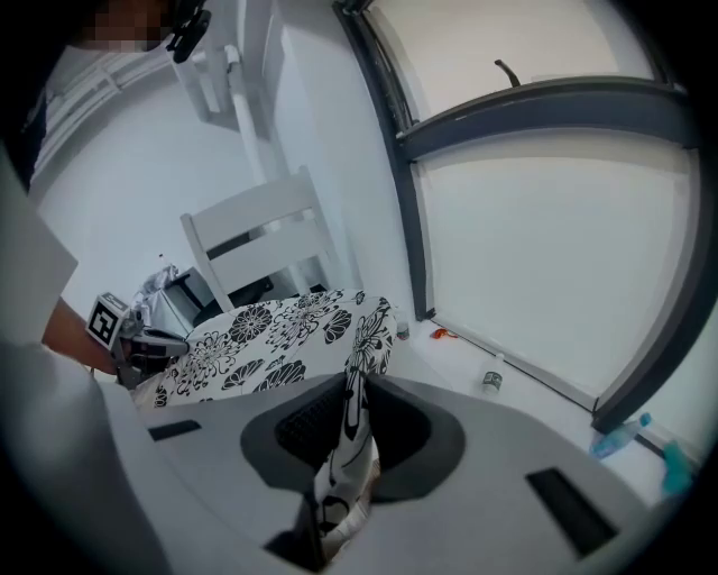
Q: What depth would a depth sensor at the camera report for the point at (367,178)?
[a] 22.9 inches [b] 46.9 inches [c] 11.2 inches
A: a
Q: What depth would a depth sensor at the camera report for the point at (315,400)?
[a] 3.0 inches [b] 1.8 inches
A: a
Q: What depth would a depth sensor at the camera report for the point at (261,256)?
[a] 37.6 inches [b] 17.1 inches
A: b
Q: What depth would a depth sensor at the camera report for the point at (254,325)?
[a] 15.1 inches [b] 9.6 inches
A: b
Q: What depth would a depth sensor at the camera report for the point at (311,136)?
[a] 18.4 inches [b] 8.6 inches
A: a
